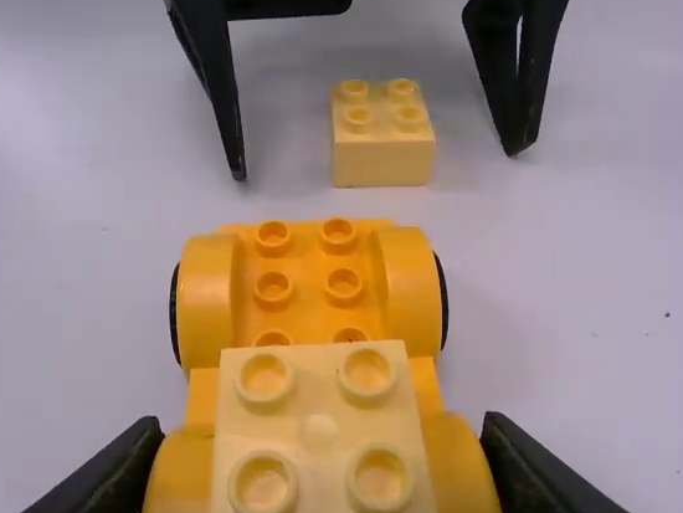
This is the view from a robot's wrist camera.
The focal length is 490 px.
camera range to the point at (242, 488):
6.8 centimetres
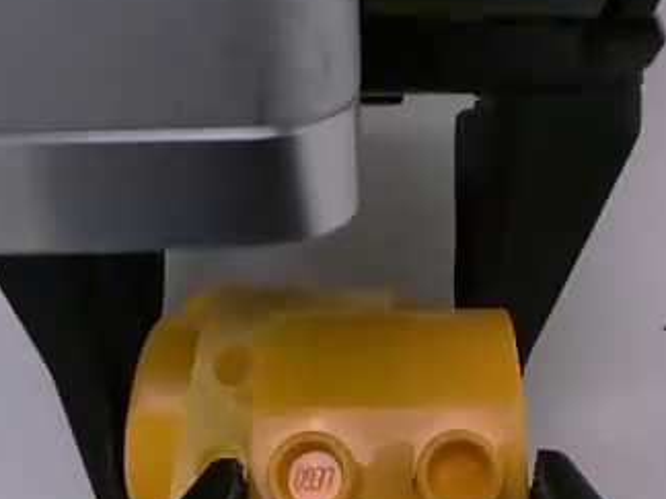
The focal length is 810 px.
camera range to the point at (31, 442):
17.1 centimetres
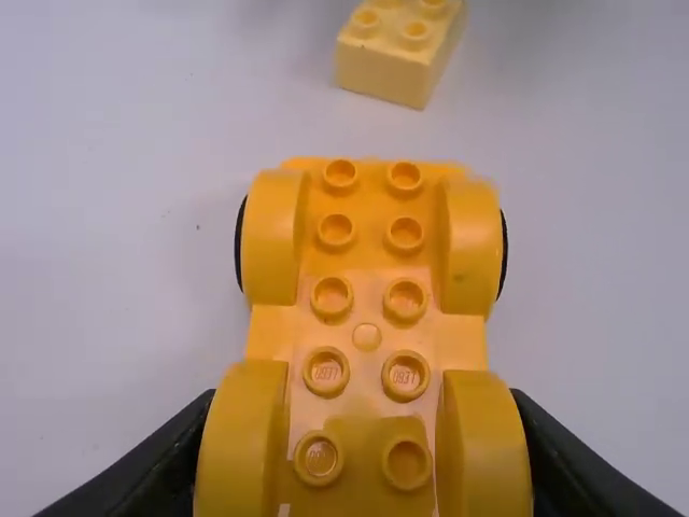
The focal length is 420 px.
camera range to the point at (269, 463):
7.2 centimetres
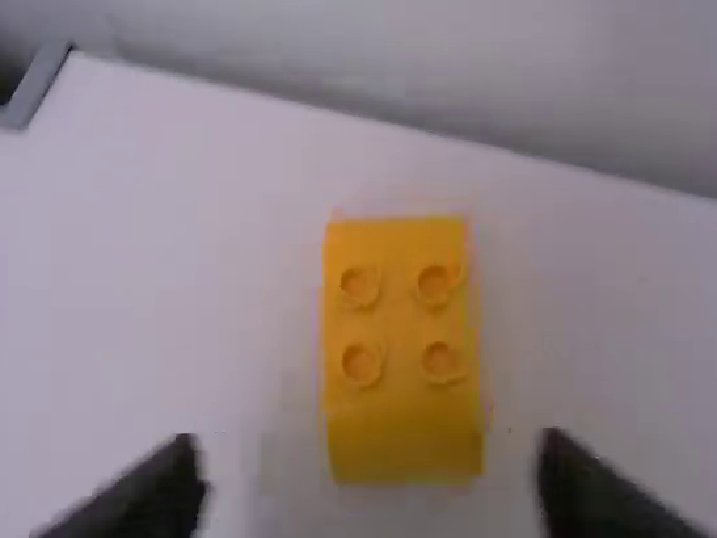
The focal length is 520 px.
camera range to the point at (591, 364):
12.2 centimetres
